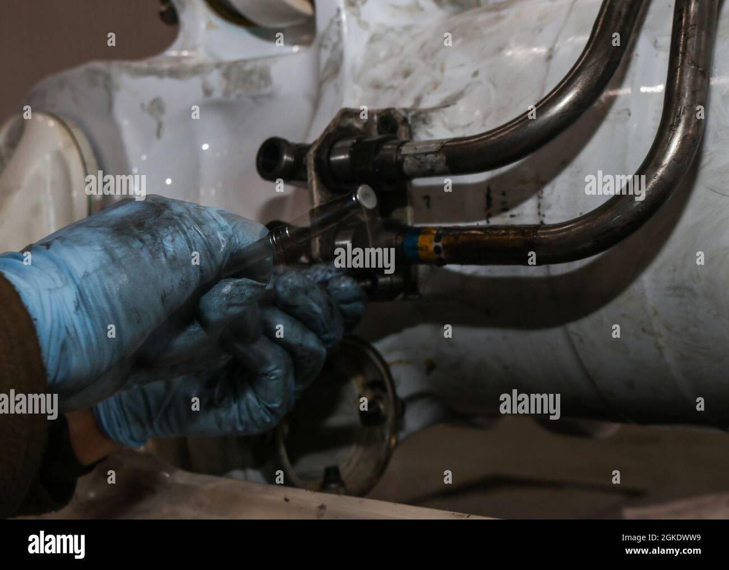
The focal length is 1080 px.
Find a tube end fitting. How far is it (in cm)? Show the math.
Pixel: (281, 160)
Edge pixels: (255, 156), (305, 163)
Span in pixels = √((305 - 255)² + (163 - 156)²) = 50 px
True span ≈ 2.7 cm
Depth = focal length × true span / span in pixels = 1080 × 2.7 / 50 = 58.3 cm
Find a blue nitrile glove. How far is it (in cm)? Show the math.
Pixel: (250, 367)
Edge pixels: (115, 441), (360, 290)
Span in pixels = √((360 - 115)² + (441 - 290)²) = 288 px
True span ≈ 15.7 cm
Depth = focal length × true span / span in pixels = 1080 × 15.7 / 288 = 58.9 cm
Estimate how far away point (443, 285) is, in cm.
59.2
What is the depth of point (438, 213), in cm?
58.8
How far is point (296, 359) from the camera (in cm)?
58.6
